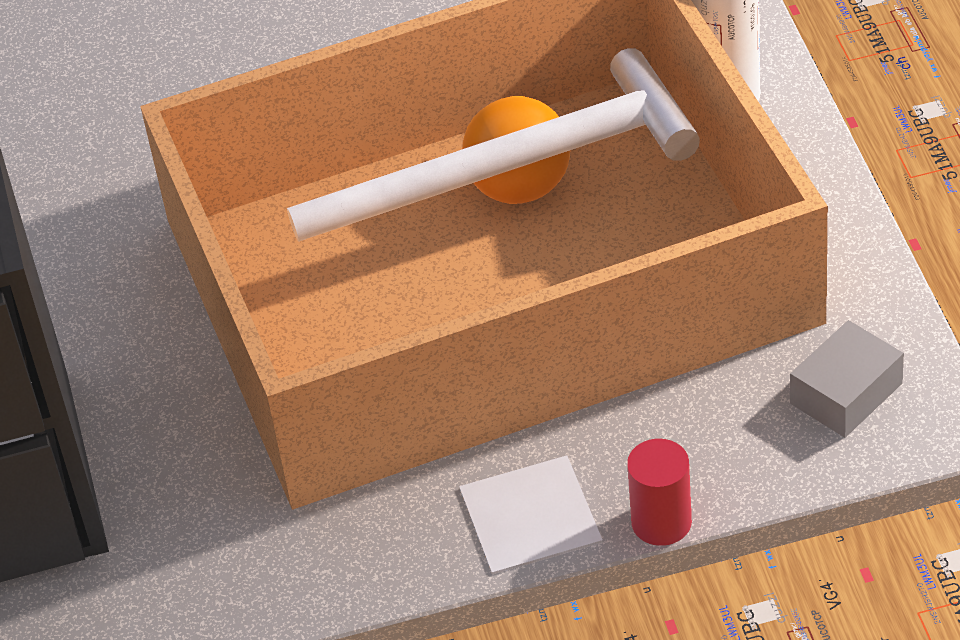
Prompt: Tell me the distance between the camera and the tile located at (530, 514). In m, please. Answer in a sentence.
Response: From the lens, the tile located at (530, 514) is about 1.89 meters away.

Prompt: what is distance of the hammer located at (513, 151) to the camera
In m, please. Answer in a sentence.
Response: The camera depth at the hammer located at (513, 151) is 2.00 meters.

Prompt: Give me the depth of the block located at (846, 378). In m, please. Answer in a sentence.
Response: The block located at (846, 378) appears at a camera distance of 1.91 meters.

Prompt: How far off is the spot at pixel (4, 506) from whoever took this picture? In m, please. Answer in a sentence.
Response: The spot at pixel (4, 506) has a depth from the camera of 1.83 meters.

